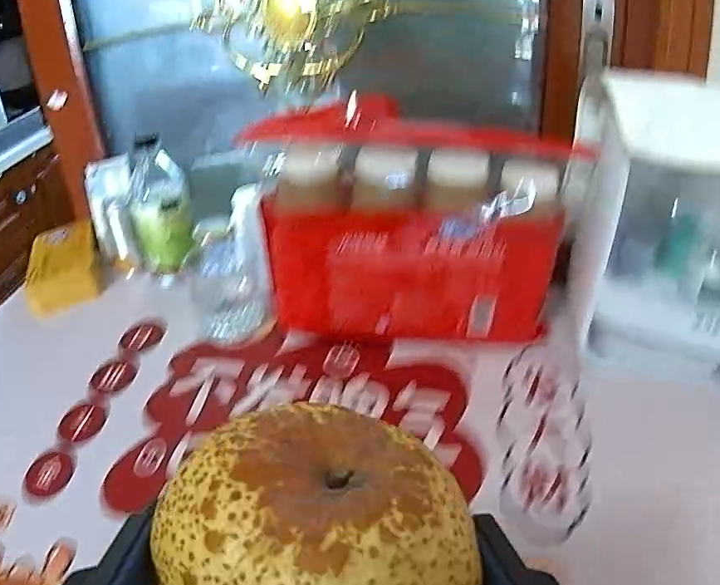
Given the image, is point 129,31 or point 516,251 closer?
point 516,251

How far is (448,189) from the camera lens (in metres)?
0.446

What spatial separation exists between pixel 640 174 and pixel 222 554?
16.74 inches

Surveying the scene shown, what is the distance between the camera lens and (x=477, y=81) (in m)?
0.549

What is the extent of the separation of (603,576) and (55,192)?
186.7cm

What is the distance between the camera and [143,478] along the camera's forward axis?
1.276 ft

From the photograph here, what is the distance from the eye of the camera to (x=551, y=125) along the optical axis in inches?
21.52

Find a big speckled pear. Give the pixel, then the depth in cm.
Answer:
[314,562], 7.5 cm

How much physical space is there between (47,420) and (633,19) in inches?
30.00

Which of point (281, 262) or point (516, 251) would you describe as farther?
point (281, 262)

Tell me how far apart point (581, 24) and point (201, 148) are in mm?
508

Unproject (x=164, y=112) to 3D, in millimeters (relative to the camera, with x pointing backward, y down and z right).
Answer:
(-641, -260, -262)

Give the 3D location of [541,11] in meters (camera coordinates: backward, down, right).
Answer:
(-0.481, -0.321, 0.205)

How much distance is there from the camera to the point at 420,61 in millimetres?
550

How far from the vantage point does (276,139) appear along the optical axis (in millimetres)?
445

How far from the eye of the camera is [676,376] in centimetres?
47.4

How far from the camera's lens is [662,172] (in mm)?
372

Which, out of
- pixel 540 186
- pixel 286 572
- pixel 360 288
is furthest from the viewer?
pixel 360 288
